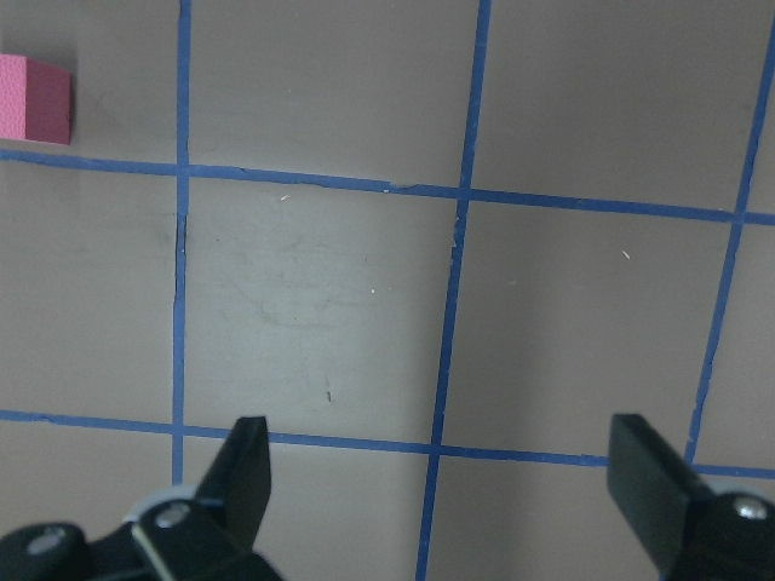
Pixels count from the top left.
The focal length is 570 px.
Determine how far the end effector tips are from the pinkish-red block at (33, 87). (Unit: cm) Format: JSON
Answer: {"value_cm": 42.9}
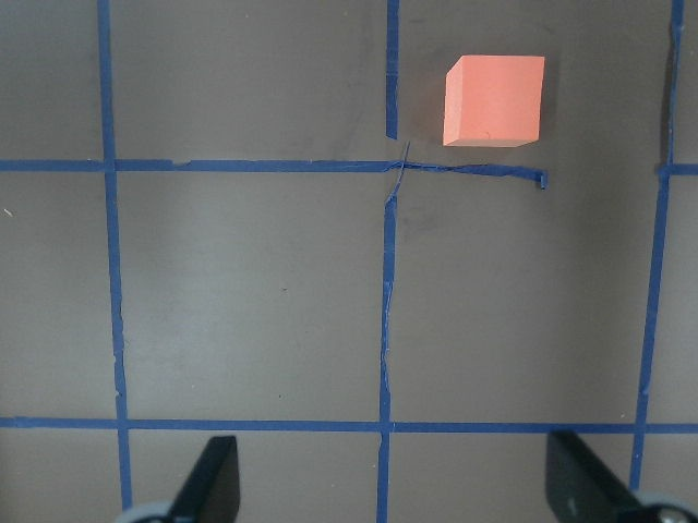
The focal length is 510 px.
Determine how far the end effector tips are from the orange block at (493, 92). (Unit: cm) Format: JSON
Answer: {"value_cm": 29.6}
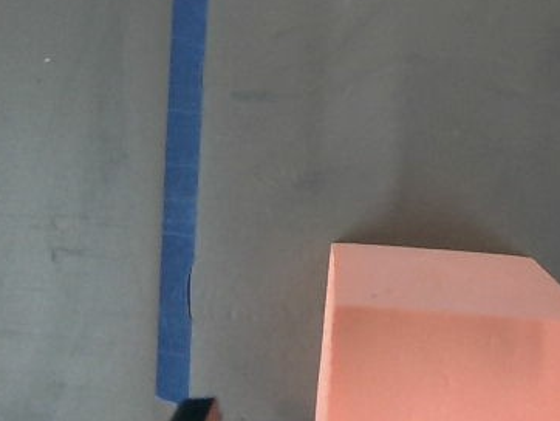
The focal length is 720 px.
Determine how far the end effector tips are from the orange block at (455, 370). (Unit: cm) Format: JSON
Answer: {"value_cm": 1.0}
